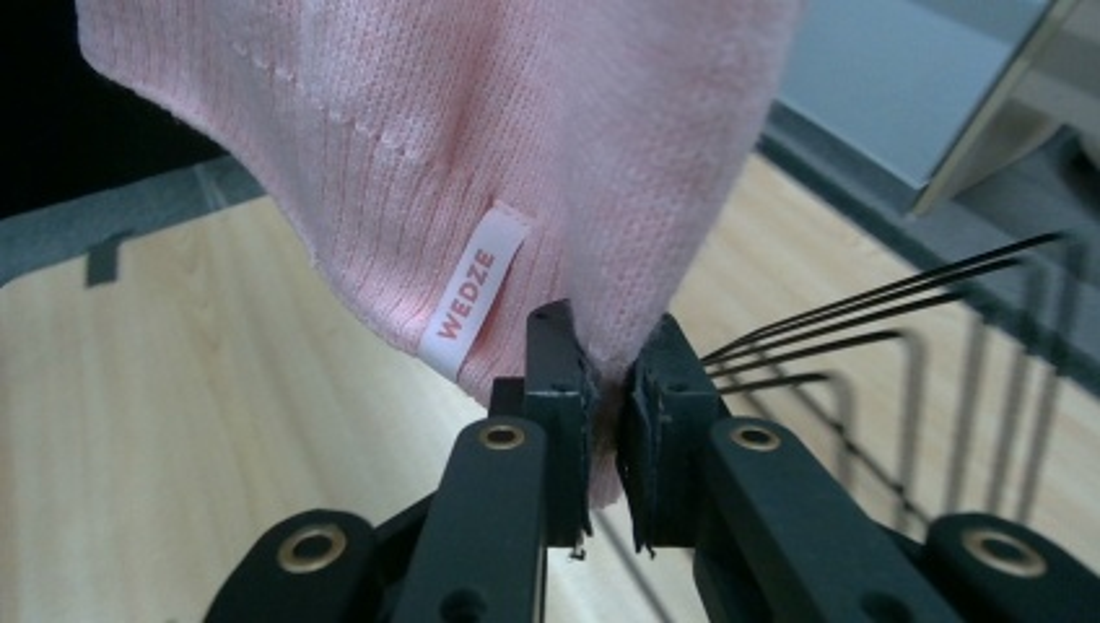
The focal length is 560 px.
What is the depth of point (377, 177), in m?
0.127
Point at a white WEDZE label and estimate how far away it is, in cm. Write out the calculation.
Pixel: (473, 292)
Opposite edges: (452, 279), (494, 300)
Apparent size = √((494 − 452)² + (300 − 279)²) = 47 px
Actual size ≈ 1.2 cm
Distance from the camera = focal length × actual size / apparent size = 560 × 1.2 / 47 = 14.3 cm
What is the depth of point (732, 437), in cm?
7.2
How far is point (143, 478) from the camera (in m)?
0.319
